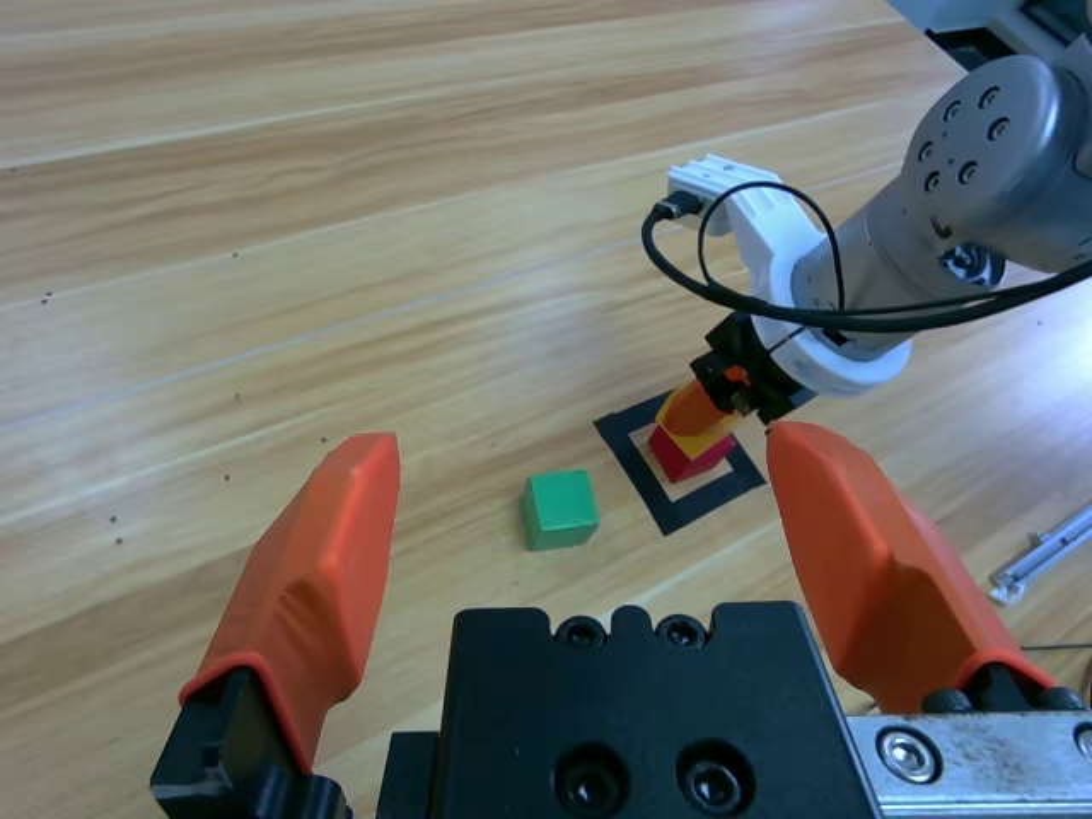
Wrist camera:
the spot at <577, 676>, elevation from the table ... 35.9 cm
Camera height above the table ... 44.0 cm
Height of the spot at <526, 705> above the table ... 36.0 cm
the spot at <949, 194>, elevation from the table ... 28.7 cm
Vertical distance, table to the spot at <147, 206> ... 0.0 cm
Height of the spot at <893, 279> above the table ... 24.2 cm
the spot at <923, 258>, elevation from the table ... 25.9 cm
